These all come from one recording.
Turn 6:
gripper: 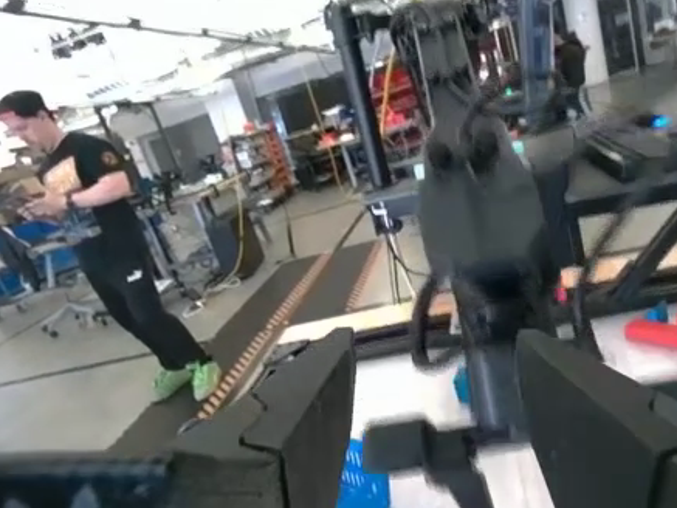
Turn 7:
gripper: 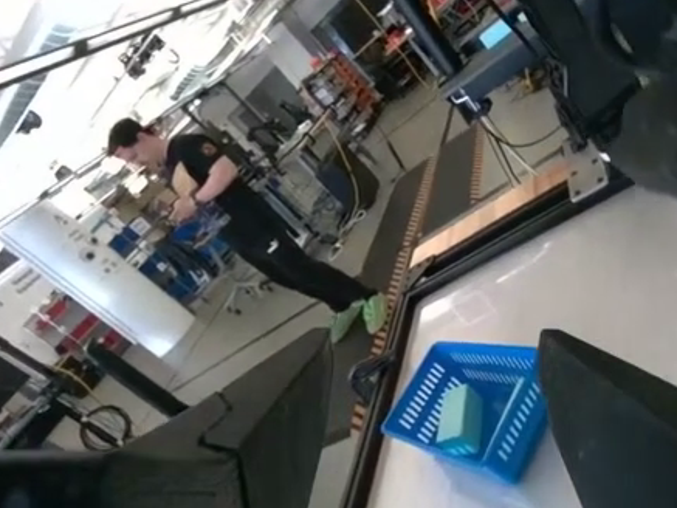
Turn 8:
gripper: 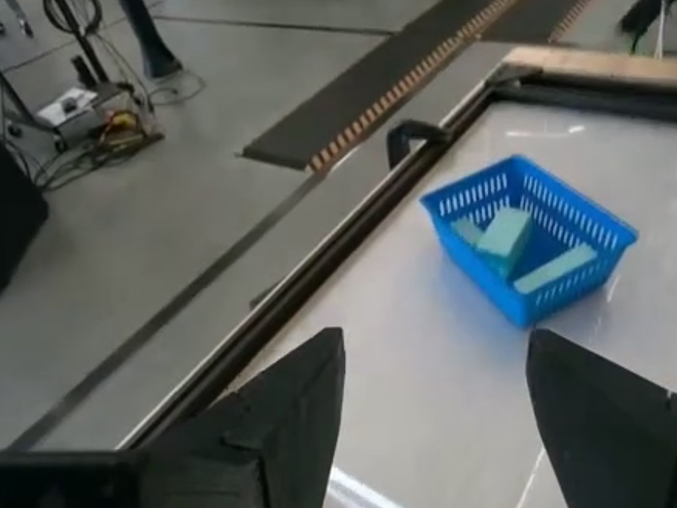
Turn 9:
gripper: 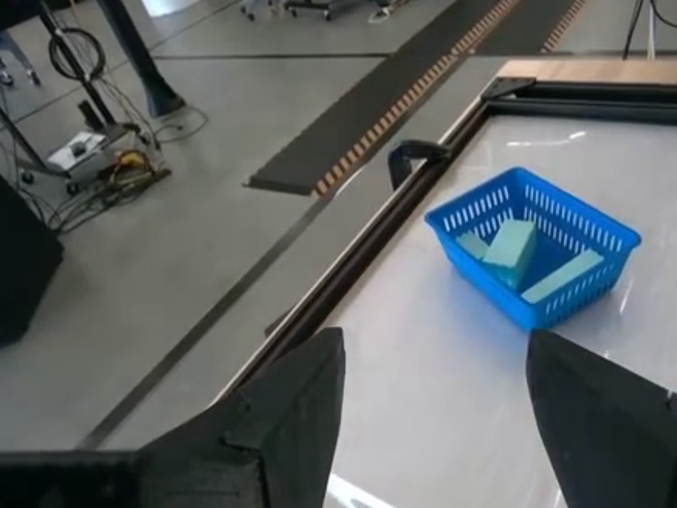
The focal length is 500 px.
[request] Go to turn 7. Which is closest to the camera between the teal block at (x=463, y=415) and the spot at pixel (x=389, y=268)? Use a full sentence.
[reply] Of the teal block at (x=463, y=415) and the spot at pixel (x=389, y=268), the one in front from the camera's view is the teal block at (x=463, y=415).
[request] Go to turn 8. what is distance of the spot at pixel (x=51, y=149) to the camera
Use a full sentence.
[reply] The camera sees the spot at pixel (x=51, y=149) at a depth of 9.8 feet.
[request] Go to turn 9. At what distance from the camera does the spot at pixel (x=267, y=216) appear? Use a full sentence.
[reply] The spot at pixel (x=267, y=216) appears at a camera distance of 7.5 feet.
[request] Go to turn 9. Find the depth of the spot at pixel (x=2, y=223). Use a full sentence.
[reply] The spot at pixel (x=2, y=223) has a depth from the camera of 7.4 feet.
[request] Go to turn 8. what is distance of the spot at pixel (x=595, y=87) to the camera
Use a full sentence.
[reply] The image puts the spot at pixel (x=595, y=87) at a depth of 2.1 feet.
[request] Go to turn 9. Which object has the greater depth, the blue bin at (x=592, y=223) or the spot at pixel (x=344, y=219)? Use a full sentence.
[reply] Between the blue bin at (x=592, y=223) and the spot at pixel (x=344, y=219), the greater distance from the camera belongs to the spot at pixel (x=344, y=219).
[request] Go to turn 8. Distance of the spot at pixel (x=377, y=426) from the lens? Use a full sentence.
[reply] Measured from the camera, the spot at pixel (x=377, y=426) is 1.2 feet away.
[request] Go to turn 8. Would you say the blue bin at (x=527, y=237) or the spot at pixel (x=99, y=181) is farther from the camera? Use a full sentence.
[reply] In terms of distance to the camera, between the blue bin at (x=527, y=237) and the spot at pixel (x=99, y=181) the larger belongs to the spot at pixel (x=99, y=181).
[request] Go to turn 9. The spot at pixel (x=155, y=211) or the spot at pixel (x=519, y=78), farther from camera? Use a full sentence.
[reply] Comparing the spot at pixel (x=155, y=211) with the spot at pixel (x=519, y=78), the object at greater depth is the spot at pixel (x=155, y=211).
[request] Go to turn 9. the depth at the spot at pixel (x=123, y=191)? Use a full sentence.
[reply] The spot at pixel (x=123, y=191) lies at roughly 9.5 feet from the camera.
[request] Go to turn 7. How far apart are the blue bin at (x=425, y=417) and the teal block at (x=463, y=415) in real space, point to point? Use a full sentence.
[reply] A string stretched from the blue bin at (x=425, y=417) to the teal block at (x=463, y=415) would measure 0.2 feet.
